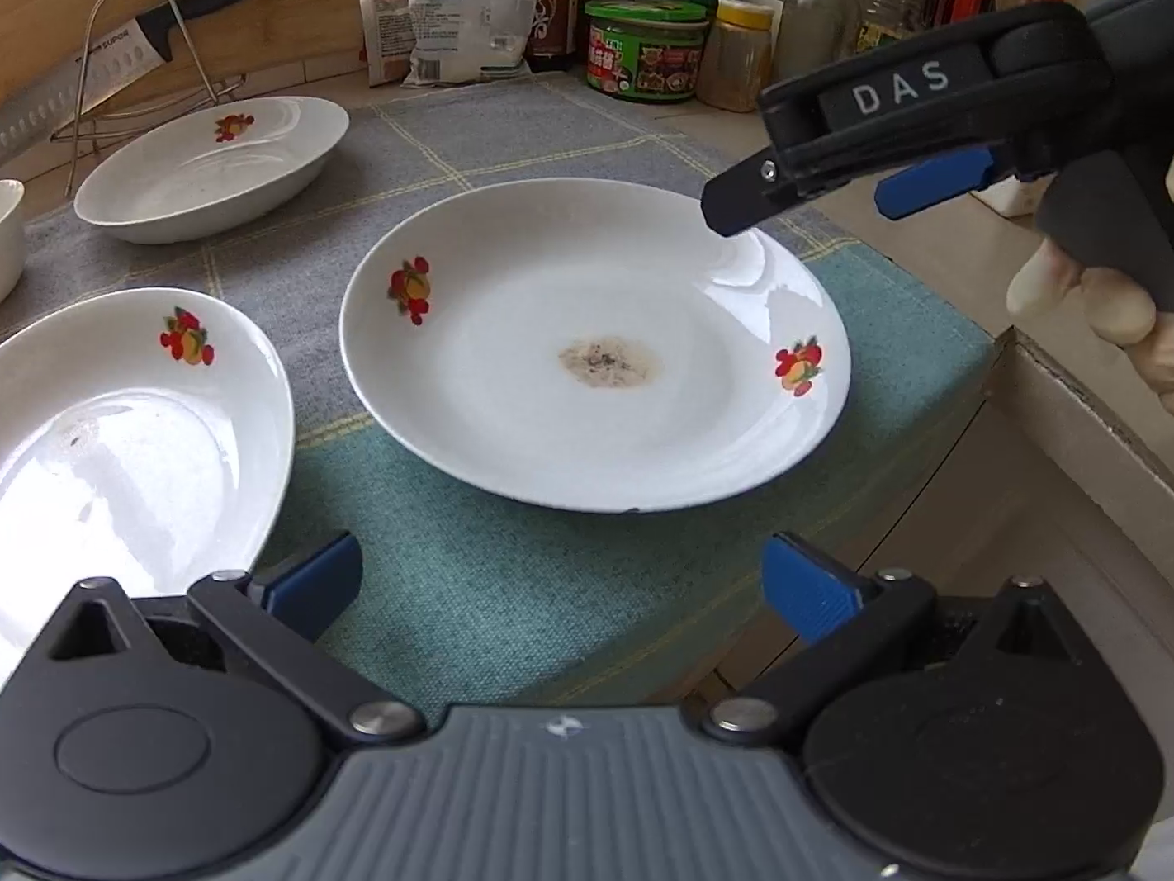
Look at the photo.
- more distant of the shiny steel knife / the brown stain at (x=600, y=362): The shiny steel knife
- the brown stain at (x=600, y=362) longest dimension: 0.037 metres
